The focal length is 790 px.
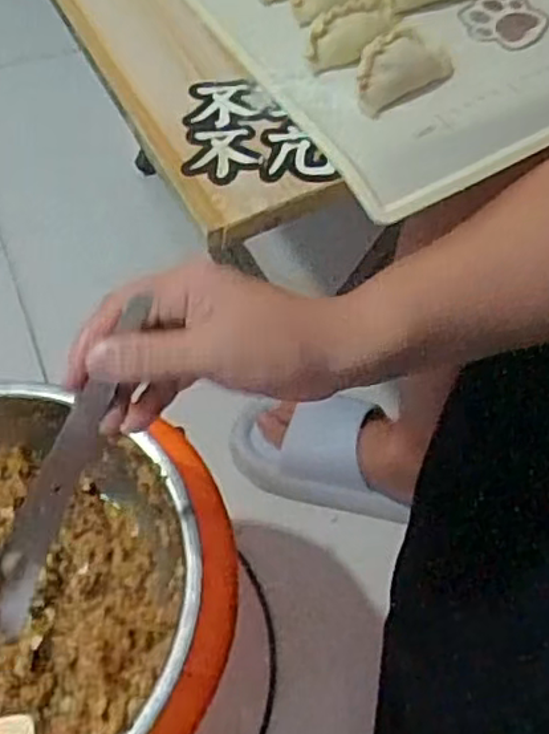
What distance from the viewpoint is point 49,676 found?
1.506 feet

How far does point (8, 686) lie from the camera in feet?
1.454

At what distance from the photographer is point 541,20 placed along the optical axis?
425mm

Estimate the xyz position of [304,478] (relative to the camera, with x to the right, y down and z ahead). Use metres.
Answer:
(0.031, 0.112, 0.817)

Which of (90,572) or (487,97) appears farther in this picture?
(90,572)

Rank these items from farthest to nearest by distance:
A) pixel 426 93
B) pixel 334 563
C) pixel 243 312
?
pixel 334 563 → pixel 426 93 → pixel 243 312

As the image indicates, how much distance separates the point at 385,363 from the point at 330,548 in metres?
0.499

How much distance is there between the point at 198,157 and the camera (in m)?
0.376

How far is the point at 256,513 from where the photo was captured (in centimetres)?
83.1

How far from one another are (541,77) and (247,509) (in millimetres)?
549

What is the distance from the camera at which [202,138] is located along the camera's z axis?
379mm

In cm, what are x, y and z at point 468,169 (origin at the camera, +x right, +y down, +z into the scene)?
(9.6, -9.8, 37.8)

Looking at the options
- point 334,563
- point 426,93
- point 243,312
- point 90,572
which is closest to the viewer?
point 243,312

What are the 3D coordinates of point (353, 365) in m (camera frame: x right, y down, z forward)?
(0.037, -0.001, 0.363)

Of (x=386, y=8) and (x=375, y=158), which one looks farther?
(x=386, y=8)

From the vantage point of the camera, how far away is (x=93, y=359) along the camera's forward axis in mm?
350

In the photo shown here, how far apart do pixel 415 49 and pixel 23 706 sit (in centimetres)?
40.6

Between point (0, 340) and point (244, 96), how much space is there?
27.48 inches

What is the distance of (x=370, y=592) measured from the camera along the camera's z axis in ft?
2.712

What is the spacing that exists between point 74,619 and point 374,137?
1.051 feet

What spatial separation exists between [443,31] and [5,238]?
2.524 feet

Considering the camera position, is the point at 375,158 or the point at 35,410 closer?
the point at 375,158

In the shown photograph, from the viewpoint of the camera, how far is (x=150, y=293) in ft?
1.161
